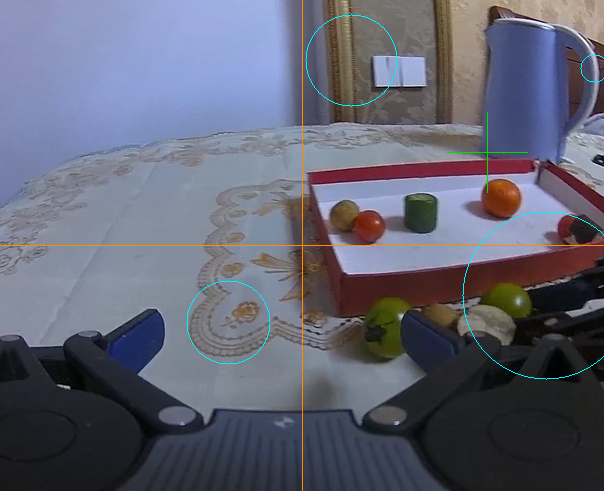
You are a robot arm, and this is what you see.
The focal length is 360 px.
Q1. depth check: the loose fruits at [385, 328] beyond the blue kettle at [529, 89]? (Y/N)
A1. N

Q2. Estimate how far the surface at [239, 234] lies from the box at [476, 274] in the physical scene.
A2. They're about 207 mm apart.

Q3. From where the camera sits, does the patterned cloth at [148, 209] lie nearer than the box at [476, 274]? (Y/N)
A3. N

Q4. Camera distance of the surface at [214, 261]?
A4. It's roughly 291 mm from the lens.

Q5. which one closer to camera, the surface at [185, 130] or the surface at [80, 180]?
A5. The surface at [80, 180], by the look of it.

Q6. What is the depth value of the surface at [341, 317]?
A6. The depth is 228 mm.

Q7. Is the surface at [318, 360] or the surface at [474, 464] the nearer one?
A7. The surface at [474, 464] is nearer the lens.

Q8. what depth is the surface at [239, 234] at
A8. Roughly 328 mm from the viewpoint.

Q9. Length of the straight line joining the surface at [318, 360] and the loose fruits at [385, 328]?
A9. roughly 43 mm

